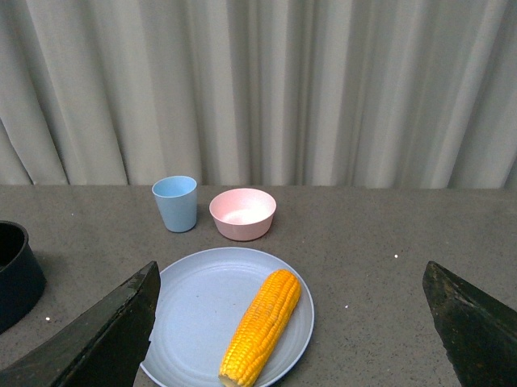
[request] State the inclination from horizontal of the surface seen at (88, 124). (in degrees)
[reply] 86
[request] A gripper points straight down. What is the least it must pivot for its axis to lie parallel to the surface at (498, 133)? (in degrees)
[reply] 4
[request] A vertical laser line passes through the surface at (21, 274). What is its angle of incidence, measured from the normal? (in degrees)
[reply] 86
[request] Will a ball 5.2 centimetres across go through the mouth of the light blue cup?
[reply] yes
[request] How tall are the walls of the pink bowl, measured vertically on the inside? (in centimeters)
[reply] 4.1
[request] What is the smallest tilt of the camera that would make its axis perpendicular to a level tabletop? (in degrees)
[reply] 60
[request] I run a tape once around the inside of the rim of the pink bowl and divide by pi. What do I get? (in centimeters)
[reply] 11.6
